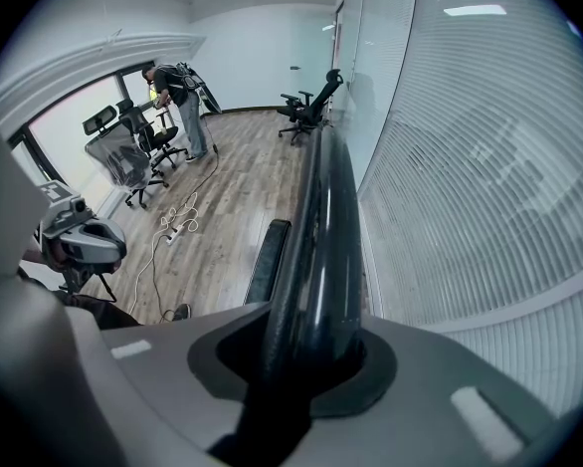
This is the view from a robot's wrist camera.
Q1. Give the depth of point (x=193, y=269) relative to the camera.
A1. It's about 1071 mm away.

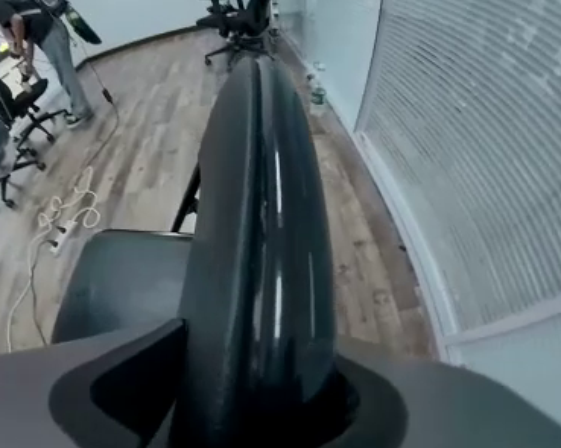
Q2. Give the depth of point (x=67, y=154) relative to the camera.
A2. It's about 1341 mm away.

